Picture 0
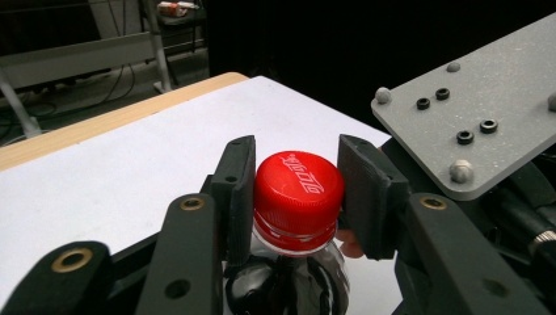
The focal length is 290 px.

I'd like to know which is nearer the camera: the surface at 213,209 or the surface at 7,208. The surface at 213,209
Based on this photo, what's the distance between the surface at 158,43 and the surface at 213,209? Approximately 175.7 centimetres
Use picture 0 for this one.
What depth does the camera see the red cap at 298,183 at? Approximately 9.3 centimetres
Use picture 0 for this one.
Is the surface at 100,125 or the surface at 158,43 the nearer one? The surface at 100,125
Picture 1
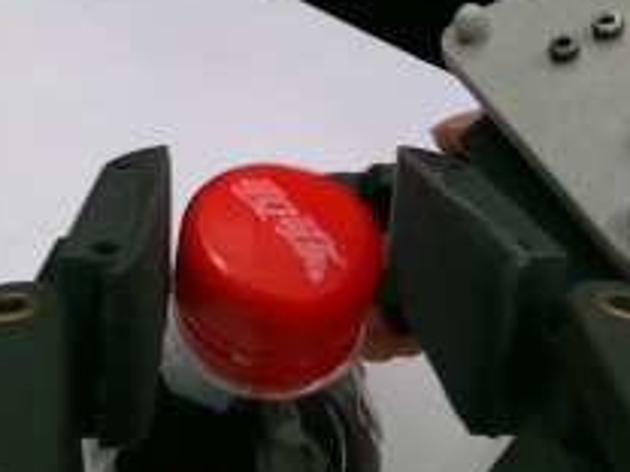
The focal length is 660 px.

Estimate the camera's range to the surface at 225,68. Approximately 47.0 centimetres
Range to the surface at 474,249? Approximately 8.6 centimetres
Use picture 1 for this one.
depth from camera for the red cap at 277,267 Approximately 9.1 centimetres
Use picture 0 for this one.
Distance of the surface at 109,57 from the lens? Approximately 146.7 centimetres
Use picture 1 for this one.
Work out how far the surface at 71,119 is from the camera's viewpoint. Approximately 40.5 centimetres
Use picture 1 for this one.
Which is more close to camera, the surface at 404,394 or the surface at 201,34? The surface at 404,394
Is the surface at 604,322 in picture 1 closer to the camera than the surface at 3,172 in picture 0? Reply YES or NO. YES
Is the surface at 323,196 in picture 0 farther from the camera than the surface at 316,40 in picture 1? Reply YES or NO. NO
